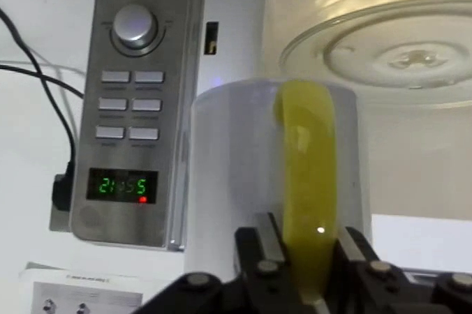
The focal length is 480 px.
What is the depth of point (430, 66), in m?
0.491
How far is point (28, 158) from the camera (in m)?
0.740
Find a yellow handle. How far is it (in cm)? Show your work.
Position in the image: (310, 159)
Opposite edges: (302, 80), (316, 298)
Apparent size = √((316 − 302)² + (298 − 80)²) = 218 px
Actual size ≈ 7.2 cm
Depth = focal length × actual size / apparent size = 480 × 7.2 / 218 = 15.9 cm
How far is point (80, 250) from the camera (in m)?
0.702
